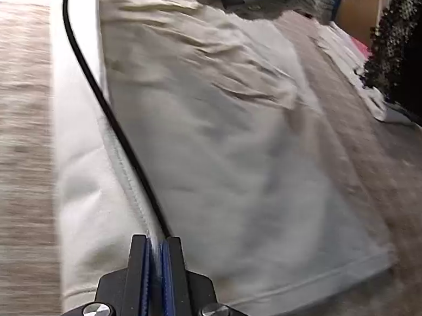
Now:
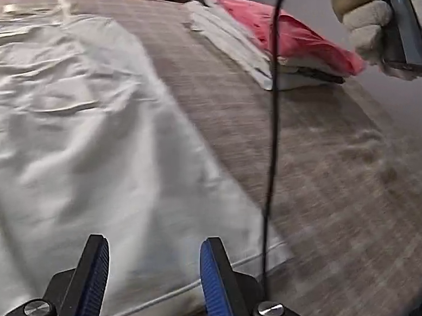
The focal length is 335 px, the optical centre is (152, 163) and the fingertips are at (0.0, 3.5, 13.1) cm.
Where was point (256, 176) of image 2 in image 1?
[376, 191]
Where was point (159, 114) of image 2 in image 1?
[316, 120]
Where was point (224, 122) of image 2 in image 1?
[353, 140]
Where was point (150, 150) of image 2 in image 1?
[316, 150]
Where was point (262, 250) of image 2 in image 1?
[384, 251]
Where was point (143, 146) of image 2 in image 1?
[311, 145]
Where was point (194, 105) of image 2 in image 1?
[333, 118]
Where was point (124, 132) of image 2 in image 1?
[295, 129]
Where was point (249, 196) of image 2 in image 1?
[376, 206]
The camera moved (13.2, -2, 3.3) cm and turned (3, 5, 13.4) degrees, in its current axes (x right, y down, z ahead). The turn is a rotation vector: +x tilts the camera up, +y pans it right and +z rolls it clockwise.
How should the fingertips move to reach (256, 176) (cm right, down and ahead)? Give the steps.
Same point in image 1: (376, 191)
Lens distortion: too large to triangulate
Estimated depth ≈ 31.4 cm
Right of the camera ≈ 10.1 cm
Down from the camera ≈ 1.3 cm
From the fingertips = (right, down, depth) - fingertips = (10.1, 1.3, 31.4) - (0.0, 3.5, 13.1) = (10.1, -2.2, 18.3) cm
Between the fingers? no
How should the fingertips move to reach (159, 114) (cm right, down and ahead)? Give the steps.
Same point in image 1: (316, 120)
Lens distortion: too large to triangulate
Estimated depth ≈ 32.9 cm
Right of the camera = (x - centre x) × depth / focal length = (159 - 152) × 32.9 / 335 = 0.7 cm
Down from the camera = (y - centre y) × depth / focal length = (114 - 163) × 32.9 / 335 = -4.8 cm
From the fingertips = (right, down, depth) - fingertips = (0.7, -4.8, 32.9) - (0.0, 3.5, 13.1) = (0.7, -8.3, 19.8) cm
Between the fingers? no
